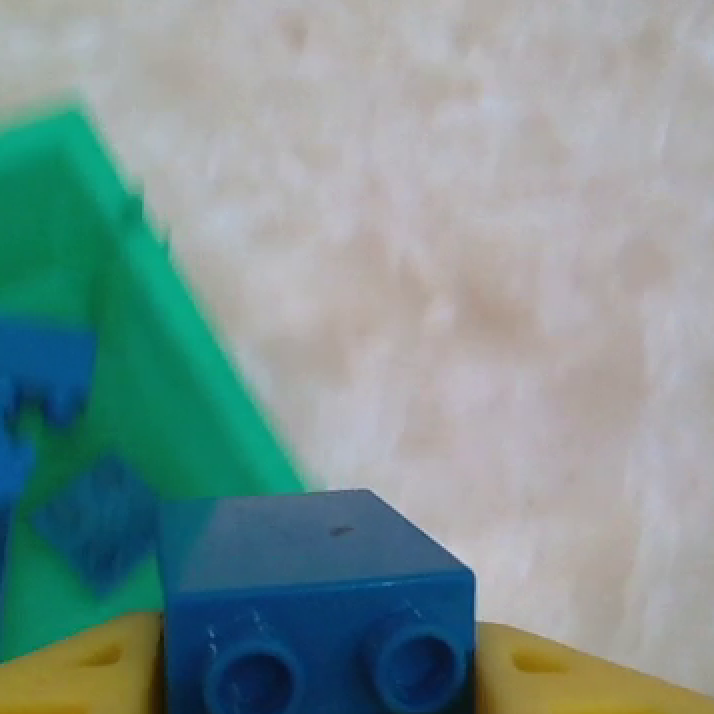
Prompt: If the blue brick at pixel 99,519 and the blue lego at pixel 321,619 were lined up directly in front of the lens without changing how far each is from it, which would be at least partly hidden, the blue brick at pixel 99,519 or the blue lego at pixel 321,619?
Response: The blue brick.

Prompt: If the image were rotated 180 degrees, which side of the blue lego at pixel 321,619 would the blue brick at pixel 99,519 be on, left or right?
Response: Right.

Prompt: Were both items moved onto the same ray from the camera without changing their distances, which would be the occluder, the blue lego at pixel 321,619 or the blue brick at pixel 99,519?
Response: The blue lego.

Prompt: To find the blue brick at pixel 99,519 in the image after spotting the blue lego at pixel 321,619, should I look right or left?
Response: Left.

